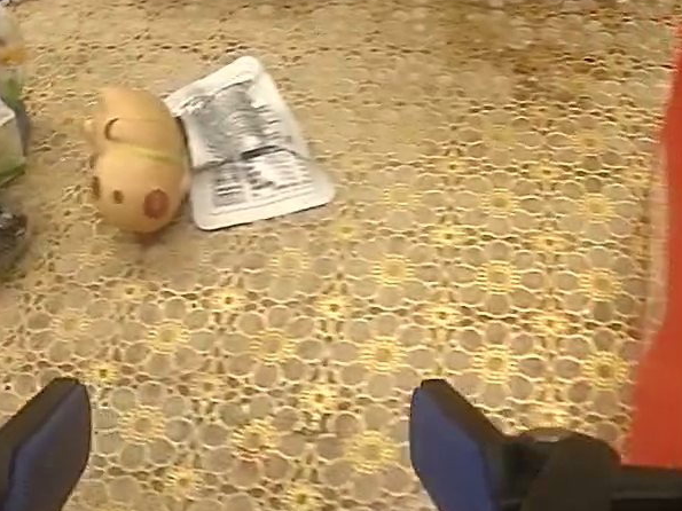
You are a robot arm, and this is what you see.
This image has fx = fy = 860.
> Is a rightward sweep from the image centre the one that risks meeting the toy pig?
No.
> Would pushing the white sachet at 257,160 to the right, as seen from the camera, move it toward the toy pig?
No.
